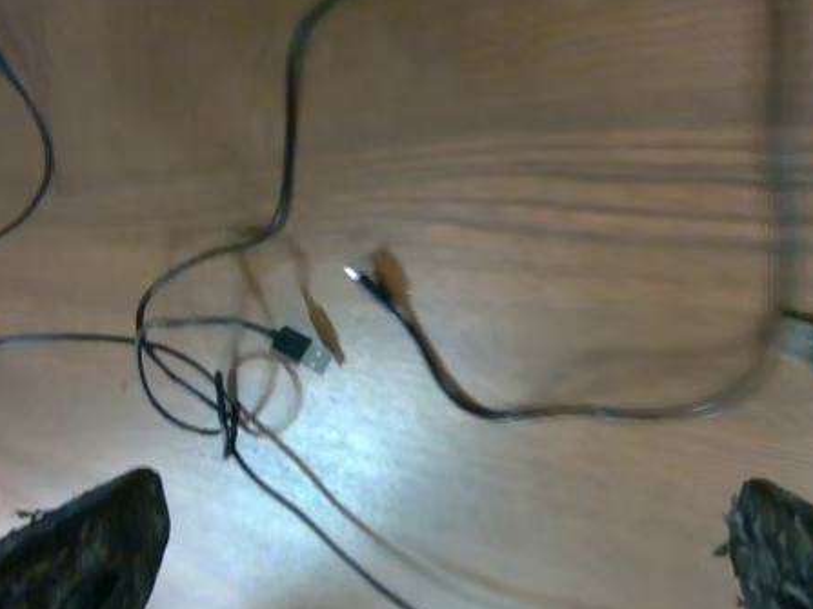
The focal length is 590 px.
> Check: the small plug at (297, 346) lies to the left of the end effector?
yep
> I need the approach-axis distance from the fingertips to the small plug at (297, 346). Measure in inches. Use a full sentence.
The small plug at (297, 346) lies ahead of the gripper tips, along the gripper axis, by 7.5 inches.
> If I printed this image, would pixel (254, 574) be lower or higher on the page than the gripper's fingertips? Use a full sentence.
In the image, pixel (254, 574) appears lower than the gripper's fingertips.
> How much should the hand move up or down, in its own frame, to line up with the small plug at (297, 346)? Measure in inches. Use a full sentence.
The gripper's vertical error to the small plug at (297, 346), expressed in its own frame, is 3.2 inches down.
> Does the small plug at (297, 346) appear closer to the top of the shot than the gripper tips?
Yep.
